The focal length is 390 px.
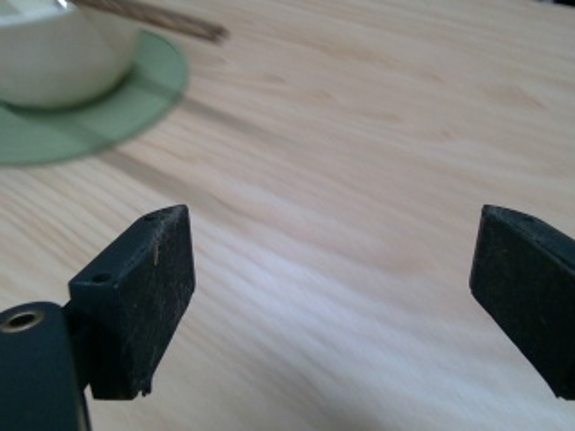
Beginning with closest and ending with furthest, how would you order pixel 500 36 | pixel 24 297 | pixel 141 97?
pixel 24 297 < pixel 141 97 < pixel 500 36

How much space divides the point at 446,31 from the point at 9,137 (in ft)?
1.055

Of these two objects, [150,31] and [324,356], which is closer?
[324,356]

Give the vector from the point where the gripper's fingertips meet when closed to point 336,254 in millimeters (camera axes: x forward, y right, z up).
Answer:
(68, 10, -11)

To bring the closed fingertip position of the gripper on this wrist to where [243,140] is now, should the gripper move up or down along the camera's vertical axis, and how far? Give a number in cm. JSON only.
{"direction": "up", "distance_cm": 5.0}

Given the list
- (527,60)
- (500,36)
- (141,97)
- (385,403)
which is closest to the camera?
(385,403)

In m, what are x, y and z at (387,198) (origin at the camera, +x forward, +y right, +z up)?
(0.201, 0.052, 0.009)

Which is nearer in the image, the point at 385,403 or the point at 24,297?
the point at 385,403

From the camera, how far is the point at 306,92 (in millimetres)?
261

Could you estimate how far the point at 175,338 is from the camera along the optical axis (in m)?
0.156

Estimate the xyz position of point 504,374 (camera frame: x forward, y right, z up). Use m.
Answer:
(0.144, 0.082, -0.060)

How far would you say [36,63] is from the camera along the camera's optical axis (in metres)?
0.199

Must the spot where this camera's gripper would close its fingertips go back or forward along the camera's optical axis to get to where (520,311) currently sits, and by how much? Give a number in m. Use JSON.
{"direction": "back", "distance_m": 0.031}

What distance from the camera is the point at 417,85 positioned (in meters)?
0.266

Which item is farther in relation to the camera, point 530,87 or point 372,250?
point 530,87

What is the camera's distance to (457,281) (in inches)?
6.69

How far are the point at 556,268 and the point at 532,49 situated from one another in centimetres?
30.1

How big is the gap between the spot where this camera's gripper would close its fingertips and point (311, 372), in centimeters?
6.4

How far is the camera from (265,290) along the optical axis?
0.556 ft

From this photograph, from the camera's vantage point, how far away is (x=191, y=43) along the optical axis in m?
0.303

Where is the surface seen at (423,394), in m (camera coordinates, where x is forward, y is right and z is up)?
(0.141, 0.050, -0.066)

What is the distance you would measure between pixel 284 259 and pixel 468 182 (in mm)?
110

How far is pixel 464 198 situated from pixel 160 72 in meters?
0.212

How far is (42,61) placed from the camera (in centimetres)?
19.9

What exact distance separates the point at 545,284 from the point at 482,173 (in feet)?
0.505

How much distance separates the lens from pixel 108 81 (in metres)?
0.238

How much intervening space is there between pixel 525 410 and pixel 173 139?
214mm
